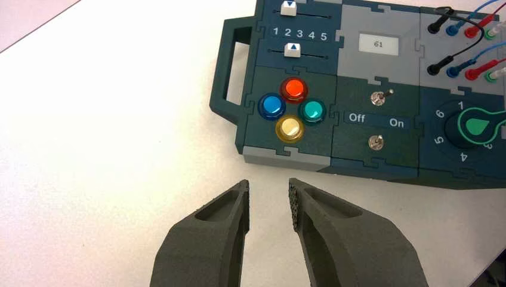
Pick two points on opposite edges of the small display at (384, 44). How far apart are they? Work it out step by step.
Real size ≈ 5.0 cm
Opposite edges: (359, 42), (398, 46)
Apparent size = √((398 - 359)² + (46 - 42)²) = 39 px
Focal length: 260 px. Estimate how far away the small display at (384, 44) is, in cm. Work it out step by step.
Depth = focal length · real size / apparent size = 260 · 5.0 / 39 = 33.3 cm
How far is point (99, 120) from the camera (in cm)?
39.1
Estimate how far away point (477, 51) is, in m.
0.318
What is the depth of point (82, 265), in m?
0.356
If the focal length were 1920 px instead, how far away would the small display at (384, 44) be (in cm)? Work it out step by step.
Depth = focal length · real size / apparent size = 1920 · 5.0 / 39 = 246.2 cm
